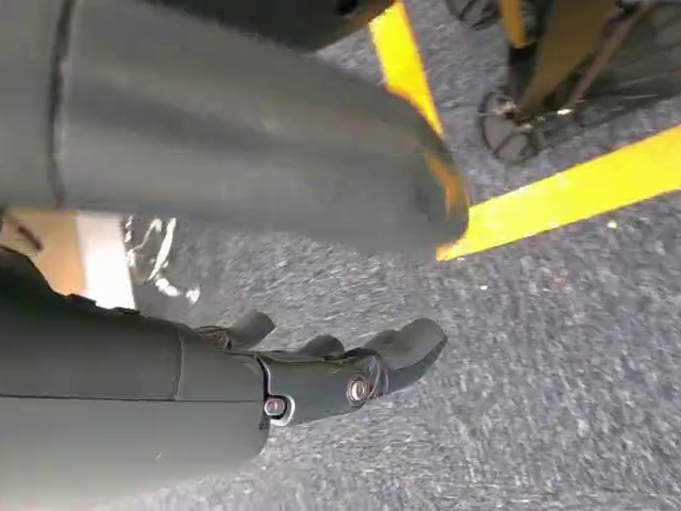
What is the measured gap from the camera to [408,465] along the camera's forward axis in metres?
0.717

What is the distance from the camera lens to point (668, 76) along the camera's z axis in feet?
1.563

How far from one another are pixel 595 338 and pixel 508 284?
0.375 feet

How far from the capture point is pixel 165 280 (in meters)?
1.100

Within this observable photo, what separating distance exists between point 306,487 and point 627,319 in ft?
2.035

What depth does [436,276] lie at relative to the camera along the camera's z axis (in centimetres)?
66.4

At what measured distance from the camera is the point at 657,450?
518 mm

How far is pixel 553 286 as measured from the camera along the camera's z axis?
0.571 meters

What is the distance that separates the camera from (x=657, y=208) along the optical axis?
1.648 ft

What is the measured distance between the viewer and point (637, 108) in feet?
1.658

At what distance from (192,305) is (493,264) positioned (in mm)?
700

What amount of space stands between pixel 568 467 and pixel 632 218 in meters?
0.310

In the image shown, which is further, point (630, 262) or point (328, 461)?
point (328, 461)

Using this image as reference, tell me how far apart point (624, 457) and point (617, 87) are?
41.2 centimetres

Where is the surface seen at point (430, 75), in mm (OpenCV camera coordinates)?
(124, -251, 647)

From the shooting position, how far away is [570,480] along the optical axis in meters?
0.574

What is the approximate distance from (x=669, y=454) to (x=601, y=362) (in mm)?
112

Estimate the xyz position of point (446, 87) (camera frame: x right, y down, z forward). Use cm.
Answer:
(14.3, -22.8, 63.5)

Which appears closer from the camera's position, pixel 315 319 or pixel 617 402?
pixel 617 402

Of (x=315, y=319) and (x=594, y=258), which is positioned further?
(x=315, y=319)

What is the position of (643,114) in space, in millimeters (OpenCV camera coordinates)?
(321, -150, 503)
